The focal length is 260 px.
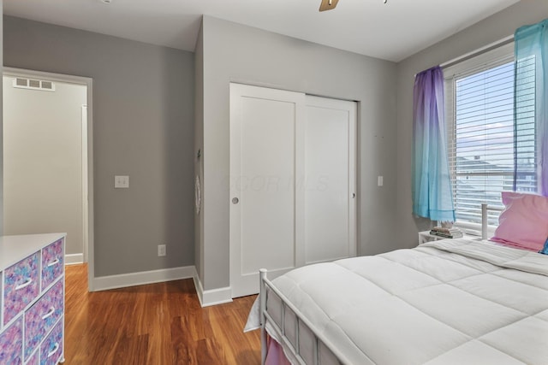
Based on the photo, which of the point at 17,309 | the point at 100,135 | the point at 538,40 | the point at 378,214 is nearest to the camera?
the point at 17,309

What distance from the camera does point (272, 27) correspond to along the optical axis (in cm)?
248

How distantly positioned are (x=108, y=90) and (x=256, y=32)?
1598mm

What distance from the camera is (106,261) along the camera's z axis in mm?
2596

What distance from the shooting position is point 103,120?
8.45 feet

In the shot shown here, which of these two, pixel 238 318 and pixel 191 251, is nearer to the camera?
pixel 238 318

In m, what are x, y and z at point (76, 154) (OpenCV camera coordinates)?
(-2.53, -0.36, 3.28)

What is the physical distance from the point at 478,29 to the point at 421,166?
1.37 m

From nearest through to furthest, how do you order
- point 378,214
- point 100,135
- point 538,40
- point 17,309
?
point 17,309 < point 538,40 < point 100,135 < point 378,214

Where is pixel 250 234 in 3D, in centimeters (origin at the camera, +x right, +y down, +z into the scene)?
(-23, 52, 252)

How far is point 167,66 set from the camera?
281 centimetres

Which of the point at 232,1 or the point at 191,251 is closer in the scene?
the point at 232,1

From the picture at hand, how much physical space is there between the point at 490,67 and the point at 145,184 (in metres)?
3.59

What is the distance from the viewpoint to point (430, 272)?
4.18 feet

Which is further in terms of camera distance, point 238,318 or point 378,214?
point 378,214

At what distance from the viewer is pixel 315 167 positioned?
9.39 ft

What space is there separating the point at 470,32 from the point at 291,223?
2.57 m

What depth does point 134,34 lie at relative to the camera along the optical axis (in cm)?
258

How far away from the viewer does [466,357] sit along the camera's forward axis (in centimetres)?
66

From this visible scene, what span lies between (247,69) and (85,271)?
9.91 feet

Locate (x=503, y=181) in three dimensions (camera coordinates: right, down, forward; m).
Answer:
(2.05, -0.01, 2.28)

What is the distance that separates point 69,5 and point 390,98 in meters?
3.40

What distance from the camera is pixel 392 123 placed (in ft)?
10.7
